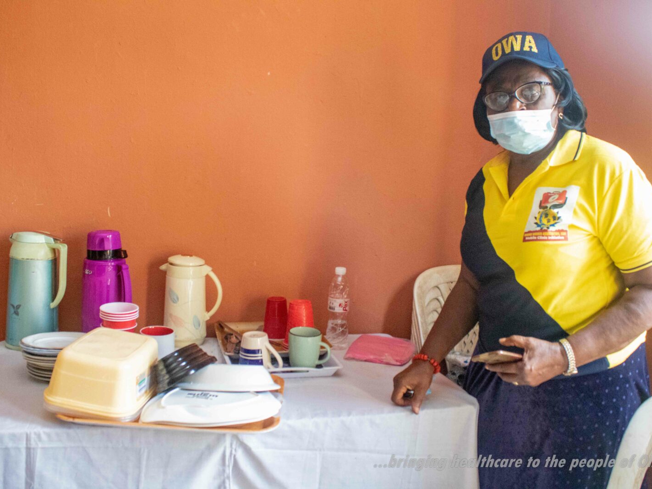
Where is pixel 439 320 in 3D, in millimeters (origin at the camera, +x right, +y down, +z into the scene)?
(309, 207, 1398)

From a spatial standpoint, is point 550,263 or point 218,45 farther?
point 218,45

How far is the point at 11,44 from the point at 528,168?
1.49 m

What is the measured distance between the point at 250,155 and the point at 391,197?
539mm

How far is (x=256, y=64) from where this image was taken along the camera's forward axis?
66.8 inches

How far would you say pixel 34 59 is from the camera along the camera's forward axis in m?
1.51

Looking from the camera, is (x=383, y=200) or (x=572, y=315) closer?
(x=572, y=315)

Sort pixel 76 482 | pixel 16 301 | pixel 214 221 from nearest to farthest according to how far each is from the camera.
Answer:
1. pixel 76 482
2. pixel 16 301
3. pixel 214 221

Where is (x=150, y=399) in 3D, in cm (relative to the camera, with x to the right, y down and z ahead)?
(-36, 32, 105)

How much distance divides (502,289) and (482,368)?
24 centimetres

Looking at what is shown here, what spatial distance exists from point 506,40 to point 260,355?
3.22 feet

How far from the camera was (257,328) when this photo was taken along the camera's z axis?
1.70 m

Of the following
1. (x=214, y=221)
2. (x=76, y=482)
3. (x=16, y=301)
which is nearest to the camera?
(x=76, y=482)

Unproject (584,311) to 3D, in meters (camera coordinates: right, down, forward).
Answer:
(0.57, 0.15, 1.13)

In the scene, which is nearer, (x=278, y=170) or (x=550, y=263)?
(x=550, y=263)

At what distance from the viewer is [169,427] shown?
978 mm

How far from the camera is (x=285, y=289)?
5.98ft

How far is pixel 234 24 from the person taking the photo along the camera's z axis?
1.66 m

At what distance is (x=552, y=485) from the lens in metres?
1.15

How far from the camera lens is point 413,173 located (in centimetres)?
192

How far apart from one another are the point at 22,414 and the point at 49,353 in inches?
6.3

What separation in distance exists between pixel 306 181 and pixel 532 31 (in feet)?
3.63

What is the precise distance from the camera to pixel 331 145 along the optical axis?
1.81 m
